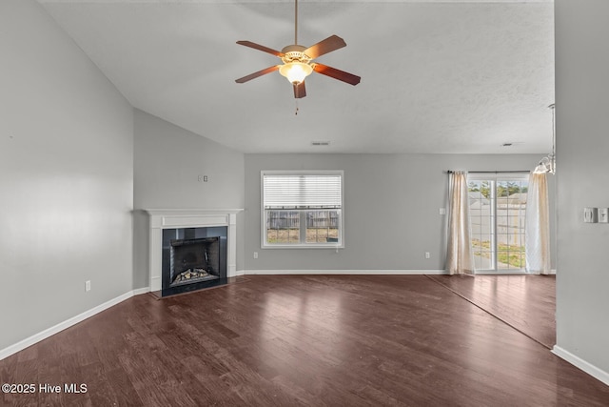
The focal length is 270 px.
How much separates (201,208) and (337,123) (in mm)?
2818

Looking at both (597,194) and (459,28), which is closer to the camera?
(597,194)

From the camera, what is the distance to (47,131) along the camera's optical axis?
9.46 ft

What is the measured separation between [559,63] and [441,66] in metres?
1.04

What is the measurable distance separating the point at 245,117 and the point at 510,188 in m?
5.63

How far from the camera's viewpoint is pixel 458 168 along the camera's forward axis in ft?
19.1

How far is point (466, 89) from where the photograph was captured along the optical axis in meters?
3.52

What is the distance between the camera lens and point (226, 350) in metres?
2.56

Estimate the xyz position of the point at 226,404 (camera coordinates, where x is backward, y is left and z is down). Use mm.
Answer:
(-1848, 522, 1350)

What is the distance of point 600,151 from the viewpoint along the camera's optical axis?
2.12 meters

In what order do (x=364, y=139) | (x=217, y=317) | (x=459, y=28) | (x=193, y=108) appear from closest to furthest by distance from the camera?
1. (x=459, y=28)
2. (x=217, y=317)
3. (x=193, y=108)
4. (x=364, y=139)

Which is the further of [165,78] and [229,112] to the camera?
[229,112]

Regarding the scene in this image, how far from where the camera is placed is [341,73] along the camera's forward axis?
2182 millimetres

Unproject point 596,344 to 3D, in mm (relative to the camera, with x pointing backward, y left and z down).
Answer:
(-2158, -2291, 1106)

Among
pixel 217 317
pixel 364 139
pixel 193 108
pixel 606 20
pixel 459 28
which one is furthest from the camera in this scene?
pixel 364 139

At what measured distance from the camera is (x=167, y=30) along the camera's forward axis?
2764mm

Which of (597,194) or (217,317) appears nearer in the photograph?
(597,194)

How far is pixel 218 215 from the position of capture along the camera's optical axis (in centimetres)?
518

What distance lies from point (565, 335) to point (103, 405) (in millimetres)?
3711

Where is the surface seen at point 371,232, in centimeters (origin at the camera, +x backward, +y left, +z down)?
(-578, -141, 60)

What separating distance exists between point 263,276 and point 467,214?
4.36 metres

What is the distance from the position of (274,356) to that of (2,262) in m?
2.57

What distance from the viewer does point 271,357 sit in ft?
8.00
